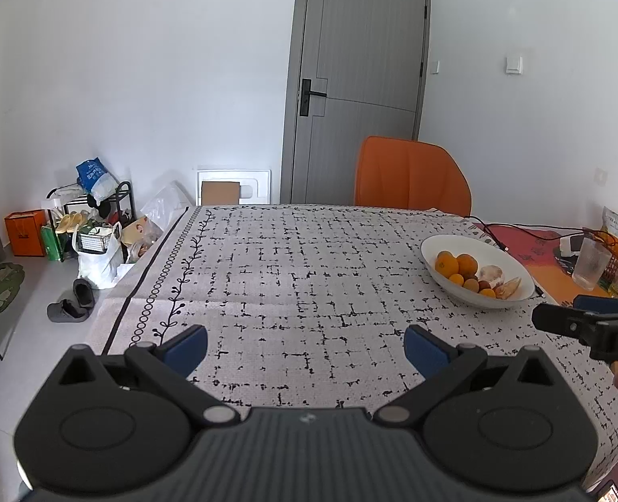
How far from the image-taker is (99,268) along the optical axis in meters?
1.411

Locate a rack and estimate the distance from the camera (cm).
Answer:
(132, 201), 176.2 cm

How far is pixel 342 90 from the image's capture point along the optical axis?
1650mm

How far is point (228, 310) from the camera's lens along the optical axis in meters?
0.341

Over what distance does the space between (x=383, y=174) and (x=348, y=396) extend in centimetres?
79.8

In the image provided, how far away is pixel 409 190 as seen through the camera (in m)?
0.997

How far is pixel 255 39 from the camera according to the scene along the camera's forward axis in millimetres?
1435

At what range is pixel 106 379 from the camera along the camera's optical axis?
6.1cm

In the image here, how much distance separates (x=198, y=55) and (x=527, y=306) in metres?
1.935

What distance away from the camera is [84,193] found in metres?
1.535

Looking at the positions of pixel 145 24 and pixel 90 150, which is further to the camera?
pixel 90 150

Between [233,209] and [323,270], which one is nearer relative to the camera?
[323,270]

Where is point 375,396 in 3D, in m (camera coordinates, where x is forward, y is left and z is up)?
(0.248, -0.062, -0.135)

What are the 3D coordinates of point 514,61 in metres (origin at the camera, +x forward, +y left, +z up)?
(0.864, -0.896, 0.829)

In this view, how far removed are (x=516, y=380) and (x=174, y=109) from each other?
196.9 cm

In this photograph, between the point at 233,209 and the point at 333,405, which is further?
the point at 233,209

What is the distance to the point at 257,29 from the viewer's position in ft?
4.610

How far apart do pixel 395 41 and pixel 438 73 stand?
0.352m

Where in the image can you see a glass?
(590, 263)
